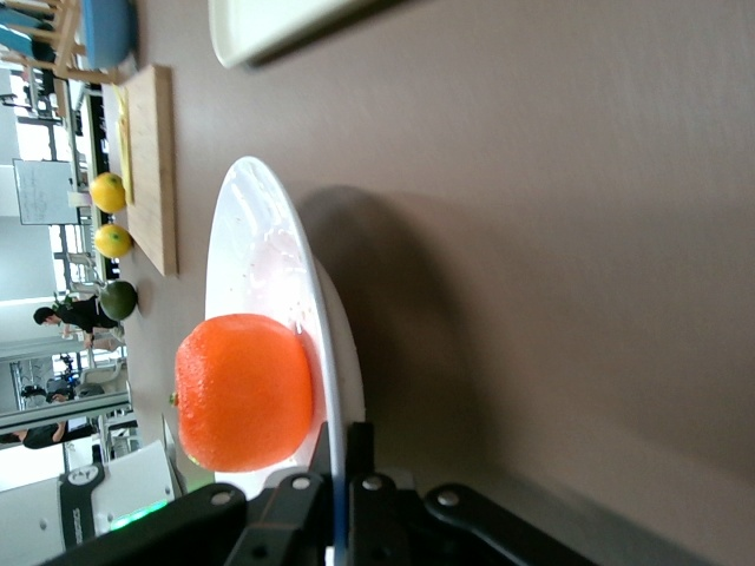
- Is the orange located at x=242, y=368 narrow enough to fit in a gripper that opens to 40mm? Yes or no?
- No
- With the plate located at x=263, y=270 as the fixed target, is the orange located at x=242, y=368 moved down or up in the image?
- Up
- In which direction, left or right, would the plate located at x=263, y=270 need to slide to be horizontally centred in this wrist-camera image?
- Right
